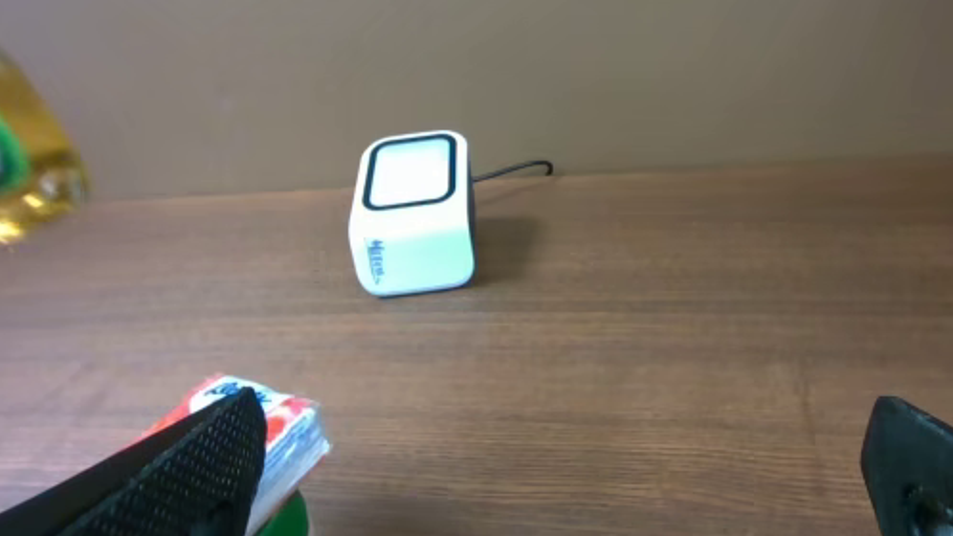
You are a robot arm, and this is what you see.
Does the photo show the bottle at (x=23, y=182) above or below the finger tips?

above

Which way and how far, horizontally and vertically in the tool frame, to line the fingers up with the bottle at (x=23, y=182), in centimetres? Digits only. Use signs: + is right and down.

-21.6, 2.5

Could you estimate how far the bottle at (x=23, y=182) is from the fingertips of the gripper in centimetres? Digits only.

26.5

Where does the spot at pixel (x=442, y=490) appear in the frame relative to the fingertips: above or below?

below

